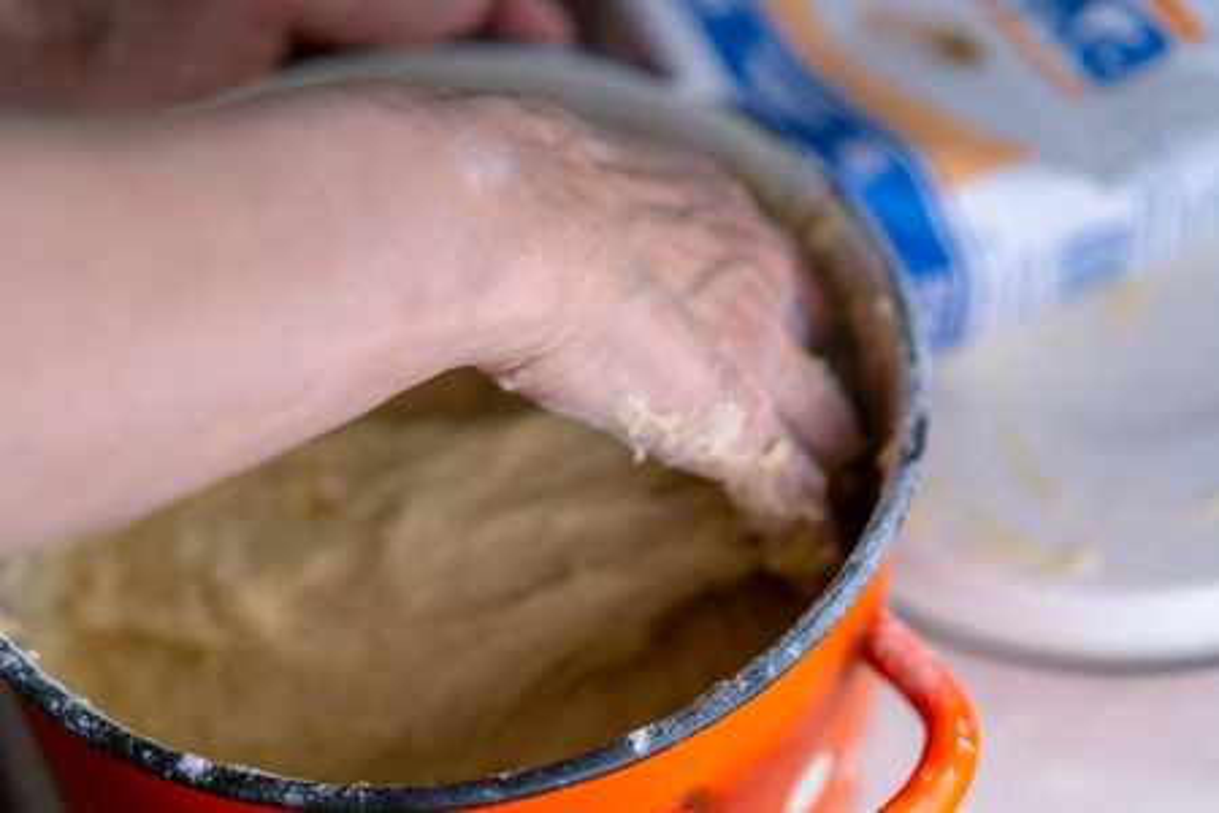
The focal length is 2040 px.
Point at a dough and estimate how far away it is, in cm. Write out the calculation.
Position in the image: (413, 602)
Opposite edges: (31, 635), (827, 562)
Apparent span = sqrt((827 - 31)**2 + (635 - 562)**2) = 799 px
True span ~ 20.0 cm
Depth = focal length * true span / apparent span = 2040 * 20.0 / 799 = 51.1 cm
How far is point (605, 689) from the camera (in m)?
0.499
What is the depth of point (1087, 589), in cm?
55.8
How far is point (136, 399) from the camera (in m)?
0.358
